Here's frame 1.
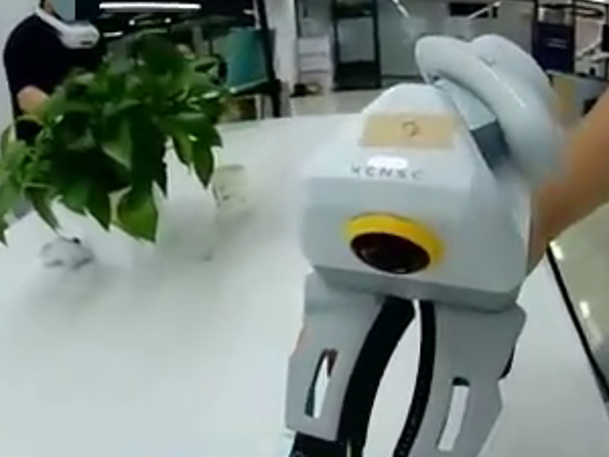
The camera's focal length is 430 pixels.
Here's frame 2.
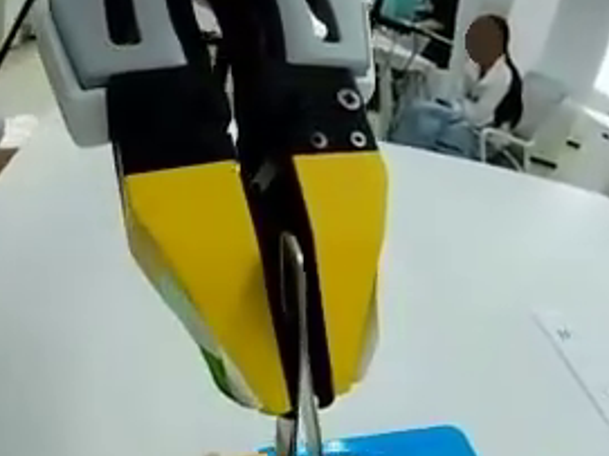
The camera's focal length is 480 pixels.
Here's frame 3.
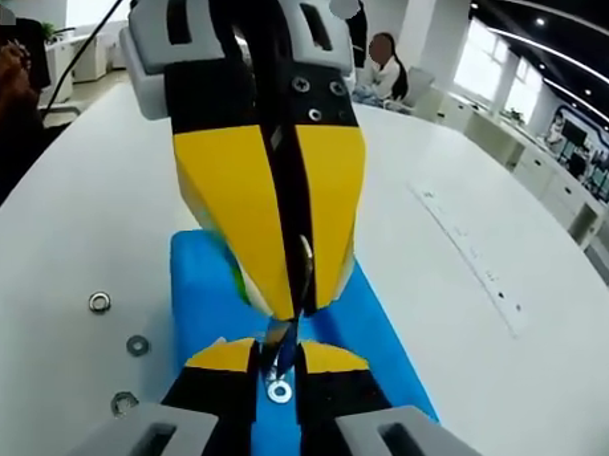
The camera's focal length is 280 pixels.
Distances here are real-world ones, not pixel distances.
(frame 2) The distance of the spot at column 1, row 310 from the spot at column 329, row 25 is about 31.4 cm.
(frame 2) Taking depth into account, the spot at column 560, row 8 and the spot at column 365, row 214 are 429.4 cm apart.
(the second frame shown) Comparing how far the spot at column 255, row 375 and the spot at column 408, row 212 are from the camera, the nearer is the spot at column 255, row 375.
